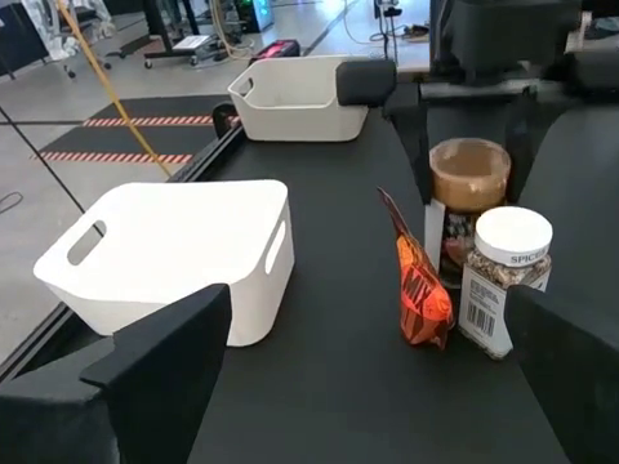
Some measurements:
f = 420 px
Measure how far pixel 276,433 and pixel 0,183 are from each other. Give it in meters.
3.14 m
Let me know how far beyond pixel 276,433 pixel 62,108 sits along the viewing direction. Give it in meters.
3.34 m
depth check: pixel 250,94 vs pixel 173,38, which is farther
Pixel 173,38
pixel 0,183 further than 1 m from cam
Yes
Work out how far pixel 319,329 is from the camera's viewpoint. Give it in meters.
0.35 m
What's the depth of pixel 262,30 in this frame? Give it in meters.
4.38 m
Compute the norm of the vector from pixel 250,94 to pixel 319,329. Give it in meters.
0.45 m
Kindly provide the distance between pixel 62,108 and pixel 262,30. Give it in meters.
2.06 m
